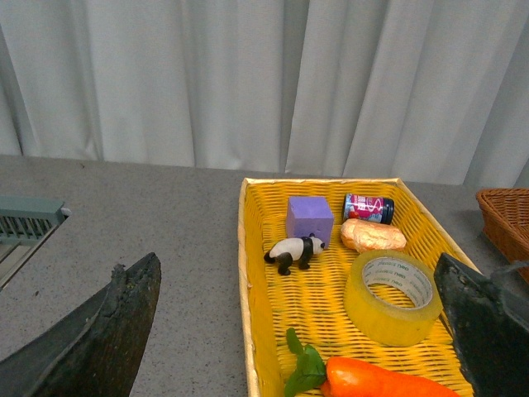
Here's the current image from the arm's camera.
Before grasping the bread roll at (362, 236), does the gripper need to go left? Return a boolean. False
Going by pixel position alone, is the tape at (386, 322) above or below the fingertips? Below
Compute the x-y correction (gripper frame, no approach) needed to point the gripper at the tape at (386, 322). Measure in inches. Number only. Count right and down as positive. (+4.9, +9.0)
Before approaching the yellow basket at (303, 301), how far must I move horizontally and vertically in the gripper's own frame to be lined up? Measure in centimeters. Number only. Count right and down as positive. (+4.2, +26.0)
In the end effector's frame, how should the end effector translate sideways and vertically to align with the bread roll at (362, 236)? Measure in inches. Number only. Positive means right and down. (+5.2, +8.3)
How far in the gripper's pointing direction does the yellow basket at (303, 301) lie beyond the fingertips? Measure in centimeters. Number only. 23.0
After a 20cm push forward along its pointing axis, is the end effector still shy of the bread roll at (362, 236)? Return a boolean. True
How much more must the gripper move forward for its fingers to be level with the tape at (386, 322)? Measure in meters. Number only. 0.169
